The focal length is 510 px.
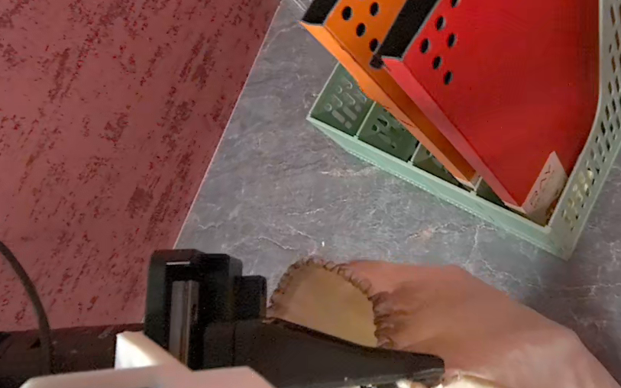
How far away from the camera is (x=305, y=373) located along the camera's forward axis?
187mm

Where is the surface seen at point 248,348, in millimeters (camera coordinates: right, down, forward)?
(-18, 48, 186)

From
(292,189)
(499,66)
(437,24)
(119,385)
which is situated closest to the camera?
(119,385)

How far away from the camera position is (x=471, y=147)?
1.102 ft

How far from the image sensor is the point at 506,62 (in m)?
0.32

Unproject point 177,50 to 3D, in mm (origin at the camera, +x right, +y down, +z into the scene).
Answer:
(-180, -200, 856)

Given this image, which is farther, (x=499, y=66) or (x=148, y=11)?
(x=148, y=11)

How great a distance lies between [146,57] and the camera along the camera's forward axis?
2.706 ft

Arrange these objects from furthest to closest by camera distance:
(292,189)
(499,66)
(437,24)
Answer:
(292,189), (499,66), (437,24)

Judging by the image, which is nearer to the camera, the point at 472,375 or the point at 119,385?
the point at 119,385

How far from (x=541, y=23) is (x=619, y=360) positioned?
0.958ft

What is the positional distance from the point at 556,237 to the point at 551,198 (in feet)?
0.13

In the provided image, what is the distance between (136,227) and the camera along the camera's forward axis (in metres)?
0.86

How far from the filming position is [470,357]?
0.24 meters

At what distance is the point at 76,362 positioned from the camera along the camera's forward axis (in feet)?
0.66

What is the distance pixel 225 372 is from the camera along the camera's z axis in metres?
0.14

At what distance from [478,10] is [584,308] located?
0.30m

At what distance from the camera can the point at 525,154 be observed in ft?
1.27

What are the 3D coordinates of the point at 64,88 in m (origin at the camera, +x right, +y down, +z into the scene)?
(-0.287, -0.124, 0.765)

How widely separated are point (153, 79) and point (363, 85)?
0.55 m

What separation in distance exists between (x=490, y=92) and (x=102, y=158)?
61.7cm

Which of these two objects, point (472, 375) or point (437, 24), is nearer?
point (472, 375)

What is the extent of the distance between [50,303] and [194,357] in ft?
2.20
